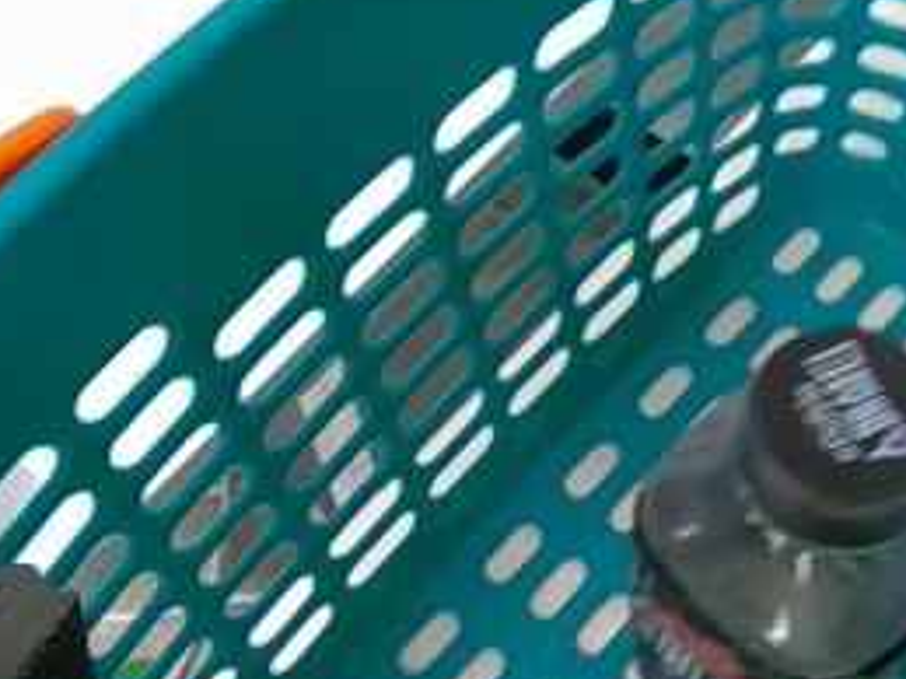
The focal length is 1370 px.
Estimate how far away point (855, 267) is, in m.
0.469
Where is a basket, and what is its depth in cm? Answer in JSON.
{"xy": [316, 19], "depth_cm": 25.2}
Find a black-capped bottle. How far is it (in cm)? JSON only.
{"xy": [799, 565], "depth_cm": 27.0}
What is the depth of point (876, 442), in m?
0.251
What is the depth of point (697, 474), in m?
0.284
